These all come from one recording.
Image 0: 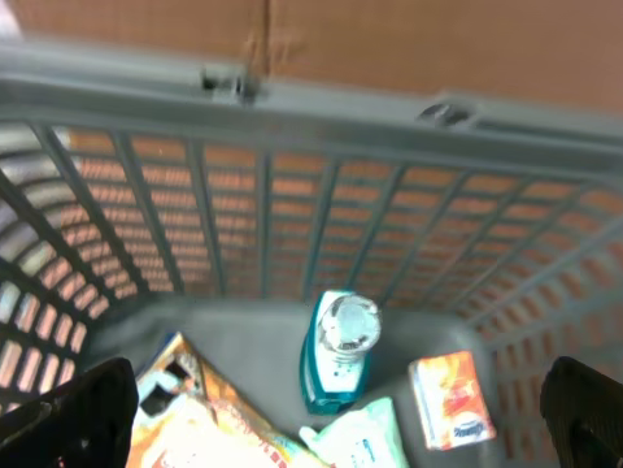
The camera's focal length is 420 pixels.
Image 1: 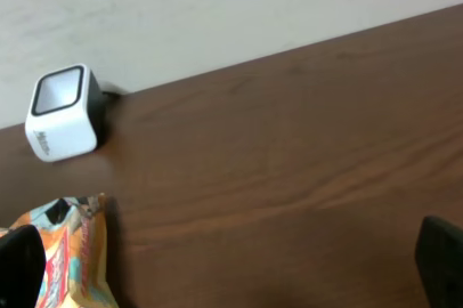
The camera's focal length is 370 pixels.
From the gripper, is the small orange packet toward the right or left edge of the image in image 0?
Right

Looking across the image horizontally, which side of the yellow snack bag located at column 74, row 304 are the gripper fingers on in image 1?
Right

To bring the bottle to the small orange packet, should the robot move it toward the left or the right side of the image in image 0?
Right

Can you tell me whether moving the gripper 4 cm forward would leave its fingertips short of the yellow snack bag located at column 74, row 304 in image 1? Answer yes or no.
Yes

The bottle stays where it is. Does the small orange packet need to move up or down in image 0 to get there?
Up

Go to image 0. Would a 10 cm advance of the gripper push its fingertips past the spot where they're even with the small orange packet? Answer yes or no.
No

